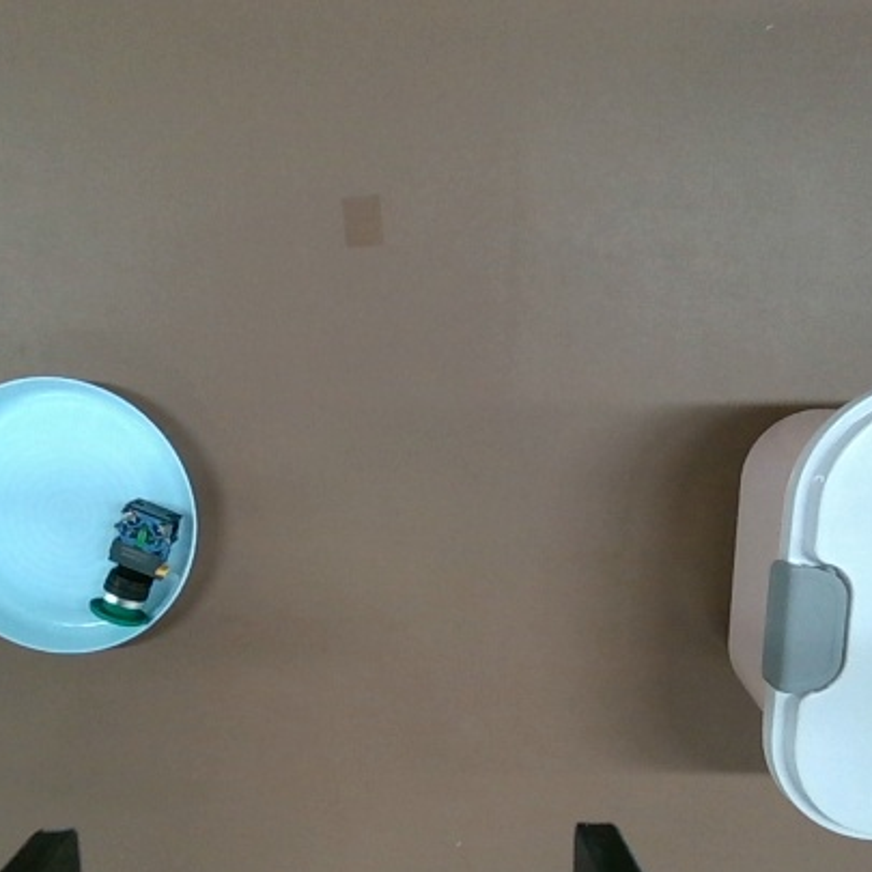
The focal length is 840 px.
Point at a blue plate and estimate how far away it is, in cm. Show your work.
Position in the image: (31, 472)
Endpoints: (57, 380), (57, 651)
Size in pixels = 651 - 380 = 271 px
Actual size ~ 18.3 cm
Distance from the camera = focal length * actual size / size in pixels = 840 * 18.3 / 271 = 56.7 cm
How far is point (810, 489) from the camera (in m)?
0.395
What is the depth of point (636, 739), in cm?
58.6
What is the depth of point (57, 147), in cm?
52.0
